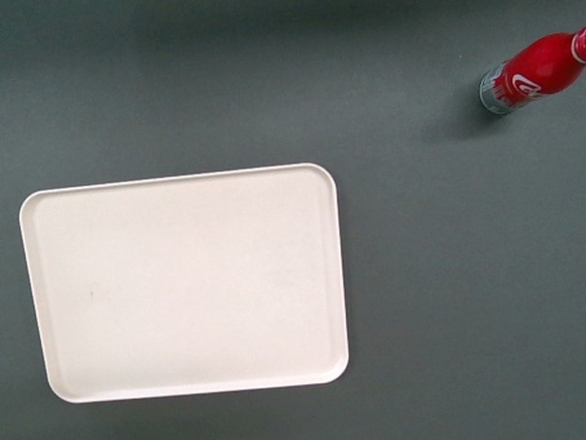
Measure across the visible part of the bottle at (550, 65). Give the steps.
True size: about 4.9 cm
Endpoints: (538, 40), (562, 88)
Apparent size = sqrt((562 - 538)^2 + (88 - 40)^2) = 54 px
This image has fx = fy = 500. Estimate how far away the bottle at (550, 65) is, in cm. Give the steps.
Depth = focal length * true size / apparent size = 500 * 4.9 / 54 = 45.4 cm
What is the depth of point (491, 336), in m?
0.610
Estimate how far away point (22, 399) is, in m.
0.638
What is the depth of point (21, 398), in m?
0.637
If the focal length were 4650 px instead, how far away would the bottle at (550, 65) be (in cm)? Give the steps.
Depth = focal length * true size / apparent size = 4650 * 4.9 / 54 = 421.9 cm
